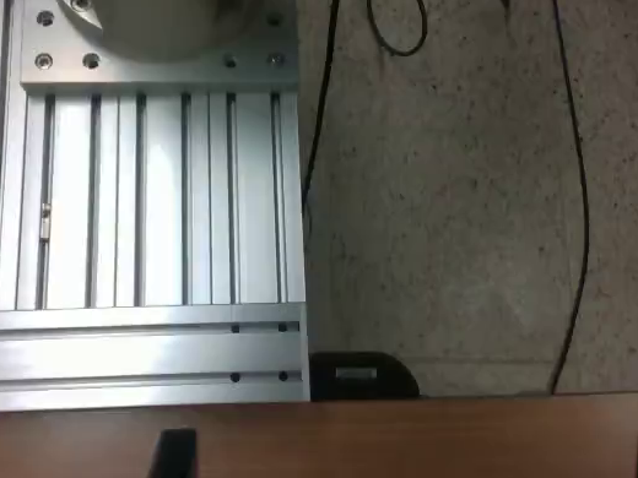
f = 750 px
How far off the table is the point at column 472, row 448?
2.0 cm
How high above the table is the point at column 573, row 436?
2.2 cm
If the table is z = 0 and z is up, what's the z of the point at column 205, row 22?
5.2 cm
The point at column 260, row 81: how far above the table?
1.9 cm
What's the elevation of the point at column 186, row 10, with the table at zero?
7.1 cm
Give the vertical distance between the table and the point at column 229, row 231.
0.0 cm
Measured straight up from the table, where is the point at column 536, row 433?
2.2 cm
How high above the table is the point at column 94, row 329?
0.0 cm
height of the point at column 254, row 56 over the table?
2.1 cm
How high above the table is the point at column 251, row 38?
2.2 cm
